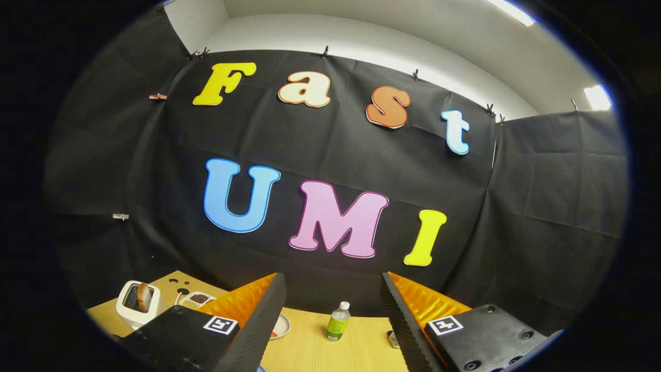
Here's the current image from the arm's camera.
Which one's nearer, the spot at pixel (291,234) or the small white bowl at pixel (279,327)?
It's the small white bowl at pixel (279,327).
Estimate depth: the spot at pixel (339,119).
Somewhere near 80.8 centimetres.
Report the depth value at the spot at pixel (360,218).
The depth is 77.8 centimetres.
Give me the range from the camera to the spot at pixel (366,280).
Somewhere near 76.1 centimetres.
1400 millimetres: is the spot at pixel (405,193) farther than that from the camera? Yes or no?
no
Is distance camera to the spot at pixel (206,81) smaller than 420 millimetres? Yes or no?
no
